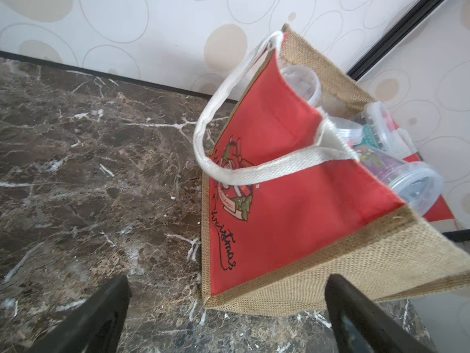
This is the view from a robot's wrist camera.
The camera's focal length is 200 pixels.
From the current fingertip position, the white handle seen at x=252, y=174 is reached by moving 0.022m to the right, 0.009m up and 0.089m forward.
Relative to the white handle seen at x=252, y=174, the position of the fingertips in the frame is lower.
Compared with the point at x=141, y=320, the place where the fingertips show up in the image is higher.
